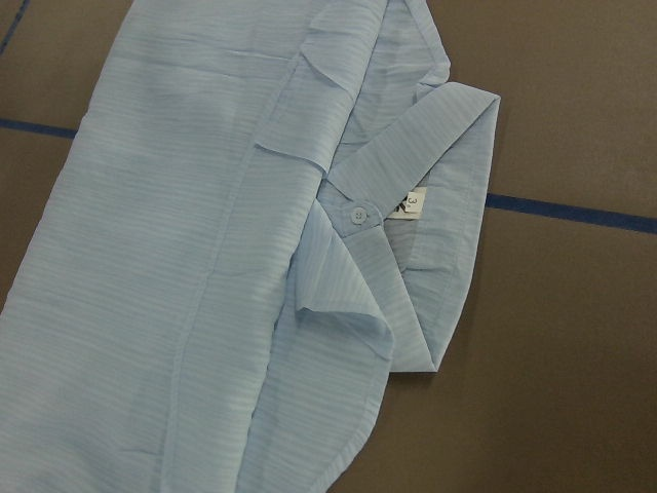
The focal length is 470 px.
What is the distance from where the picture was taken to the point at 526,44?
0.352m

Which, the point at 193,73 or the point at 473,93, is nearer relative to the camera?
the point at 473,93

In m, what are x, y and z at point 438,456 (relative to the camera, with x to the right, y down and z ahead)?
(0.065, 0.126, 0.282)

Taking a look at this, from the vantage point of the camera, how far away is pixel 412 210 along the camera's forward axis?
331 millimetres

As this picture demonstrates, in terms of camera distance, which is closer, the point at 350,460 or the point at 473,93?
the point at 350,460

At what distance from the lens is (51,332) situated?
1.299ft

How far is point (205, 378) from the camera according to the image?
34.1 centimetres

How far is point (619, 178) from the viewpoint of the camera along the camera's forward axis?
0.301m

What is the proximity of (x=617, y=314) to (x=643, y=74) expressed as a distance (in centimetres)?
16.7

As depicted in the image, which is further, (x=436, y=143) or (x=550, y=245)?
(x=436, y=143)

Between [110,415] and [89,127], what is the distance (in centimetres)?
27.3

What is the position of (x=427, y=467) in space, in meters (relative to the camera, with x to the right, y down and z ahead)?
(0.058, 0.132, 0.282)

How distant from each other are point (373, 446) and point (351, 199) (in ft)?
0.550

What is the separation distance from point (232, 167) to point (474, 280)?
0.212 m

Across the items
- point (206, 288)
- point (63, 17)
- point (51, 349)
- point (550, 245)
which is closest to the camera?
point (550, 245)

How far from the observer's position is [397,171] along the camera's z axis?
1.136ft

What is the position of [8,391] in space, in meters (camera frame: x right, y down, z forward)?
(-0.263, 0.120, 0.387)

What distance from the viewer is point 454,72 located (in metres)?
0.363

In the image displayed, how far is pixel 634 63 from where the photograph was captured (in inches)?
12.69

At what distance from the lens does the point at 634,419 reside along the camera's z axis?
0.258 m

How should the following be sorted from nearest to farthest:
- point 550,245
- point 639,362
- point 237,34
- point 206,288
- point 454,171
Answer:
point 639,362 < point 550,245 < point 454,171 < point 206,288 < point 237,34

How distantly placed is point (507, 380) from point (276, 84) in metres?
0.296

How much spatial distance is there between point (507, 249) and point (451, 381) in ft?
0.304
